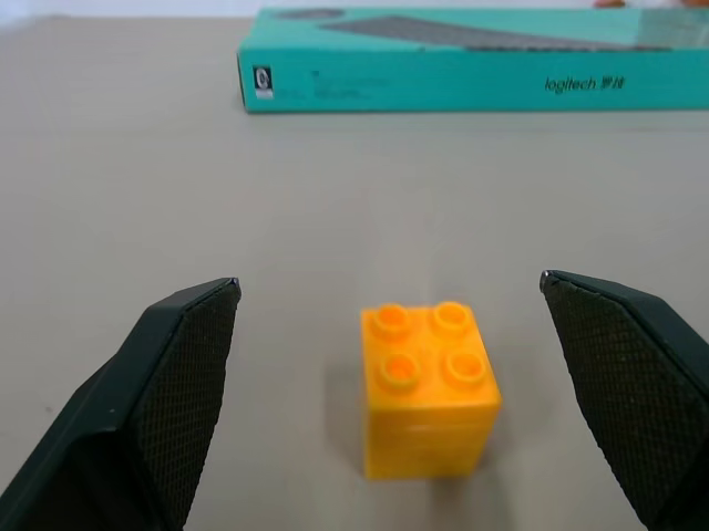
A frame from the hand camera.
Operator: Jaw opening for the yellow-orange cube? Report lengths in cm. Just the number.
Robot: 3.2
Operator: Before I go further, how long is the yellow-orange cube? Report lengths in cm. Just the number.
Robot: 4.6
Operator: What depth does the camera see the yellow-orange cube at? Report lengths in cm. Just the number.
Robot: 10.3
